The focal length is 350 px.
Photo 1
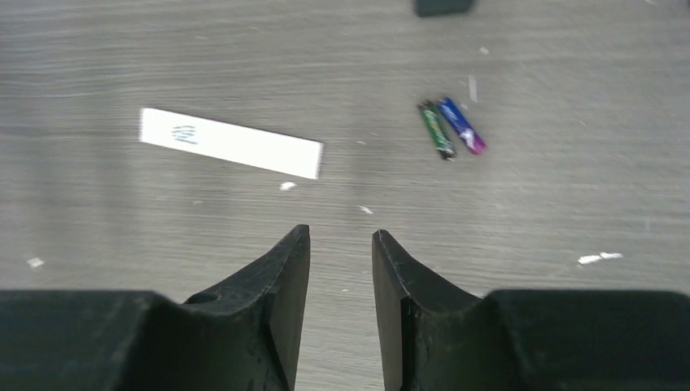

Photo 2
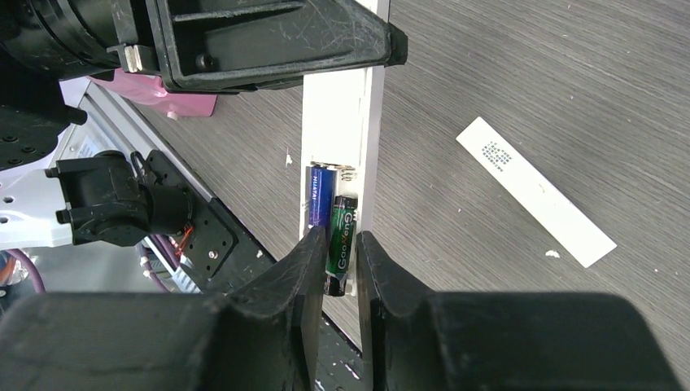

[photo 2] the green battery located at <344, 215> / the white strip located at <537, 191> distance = 219 millimeters
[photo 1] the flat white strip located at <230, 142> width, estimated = 28 millimeters
